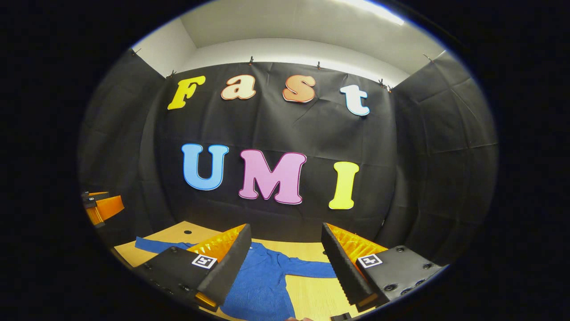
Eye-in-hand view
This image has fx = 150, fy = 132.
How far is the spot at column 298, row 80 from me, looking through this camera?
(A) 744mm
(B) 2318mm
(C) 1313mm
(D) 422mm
A

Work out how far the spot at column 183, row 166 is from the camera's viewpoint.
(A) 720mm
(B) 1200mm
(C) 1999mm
A

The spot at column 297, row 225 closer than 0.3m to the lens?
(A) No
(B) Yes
A

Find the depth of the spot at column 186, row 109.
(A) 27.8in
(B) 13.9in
A

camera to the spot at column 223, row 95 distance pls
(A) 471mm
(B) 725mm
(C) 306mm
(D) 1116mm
B

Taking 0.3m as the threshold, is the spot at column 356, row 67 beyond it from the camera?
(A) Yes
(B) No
A

